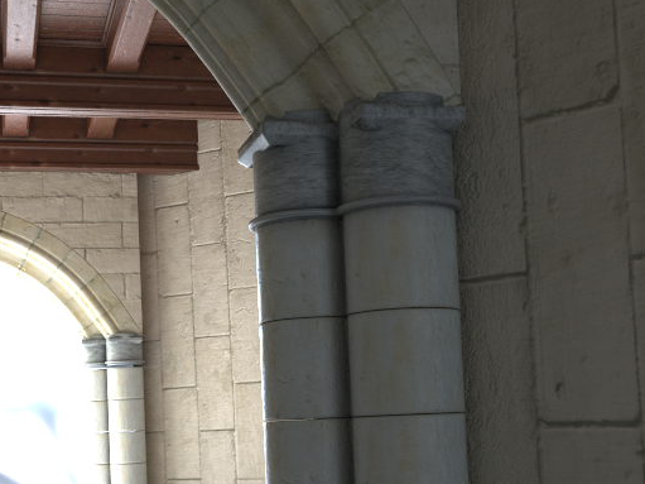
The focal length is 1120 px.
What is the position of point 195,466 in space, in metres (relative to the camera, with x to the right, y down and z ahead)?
(-0.93, 1.63, 7.99)

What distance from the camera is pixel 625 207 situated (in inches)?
92.5

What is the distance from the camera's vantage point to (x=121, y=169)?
8.16 m

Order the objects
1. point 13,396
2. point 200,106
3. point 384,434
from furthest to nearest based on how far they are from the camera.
point 13,396, point 200,106, point 384,434

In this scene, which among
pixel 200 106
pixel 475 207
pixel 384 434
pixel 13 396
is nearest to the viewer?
pixel 384 434

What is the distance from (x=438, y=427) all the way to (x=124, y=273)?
596 centimetres

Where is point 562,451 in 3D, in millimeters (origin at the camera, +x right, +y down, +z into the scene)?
(517, 451, 2394)

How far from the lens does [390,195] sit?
2.49 m

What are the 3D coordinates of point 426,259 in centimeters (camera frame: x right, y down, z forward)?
(23, 4, 247)

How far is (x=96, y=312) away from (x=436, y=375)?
5.90m

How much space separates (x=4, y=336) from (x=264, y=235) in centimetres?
749

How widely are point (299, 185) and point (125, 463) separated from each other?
569cm

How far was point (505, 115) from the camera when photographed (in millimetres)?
2588

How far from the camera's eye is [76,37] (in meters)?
6.60

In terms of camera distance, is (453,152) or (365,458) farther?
(453,152)

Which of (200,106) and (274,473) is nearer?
(274,473)

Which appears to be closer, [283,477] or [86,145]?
[283,477]

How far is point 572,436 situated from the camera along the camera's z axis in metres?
2.38

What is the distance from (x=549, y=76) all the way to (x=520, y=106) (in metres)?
0.09

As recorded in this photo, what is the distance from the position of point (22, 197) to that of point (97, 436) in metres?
1.80

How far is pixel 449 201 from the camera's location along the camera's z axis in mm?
2520

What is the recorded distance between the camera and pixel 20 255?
805 cm

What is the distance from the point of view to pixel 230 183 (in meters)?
8.13
